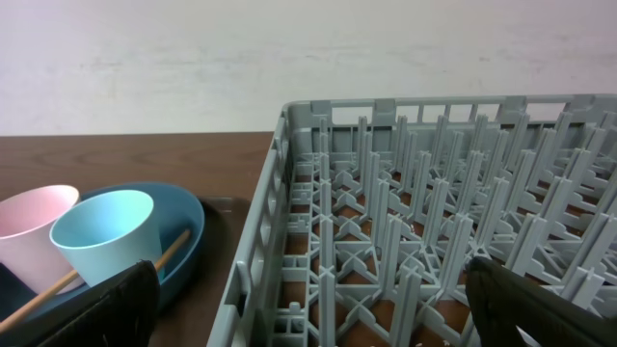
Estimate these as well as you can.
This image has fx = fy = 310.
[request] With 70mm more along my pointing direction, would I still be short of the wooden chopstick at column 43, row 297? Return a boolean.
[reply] true
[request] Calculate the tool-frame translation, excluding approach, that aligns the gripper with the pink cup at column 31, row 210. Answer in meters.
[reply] The sideways and vertical offset from the gripper's axis to the pink cup at column 31, row 210 is 0.265m to the left and 0.086m down.
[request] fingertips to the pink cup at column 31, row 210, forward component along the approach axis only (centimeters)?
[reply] The forward distance from the fingertips along the gripper's axis to the pink cup at column 31, row 210 is 18.1cm.
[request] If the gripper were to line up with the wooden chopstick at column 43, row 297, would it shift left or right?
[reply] Relative to the gripper, the wooden chopstick at column 43, row 297 is on the left.
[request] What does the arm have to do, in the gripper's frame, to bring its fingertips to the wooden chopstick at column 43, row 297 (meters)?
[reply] The hand-frame displacement from the fingertips to the wooden chopstick at column 43, row 297 is 0.205m to the left, 0.118m down and 0.106m forward.
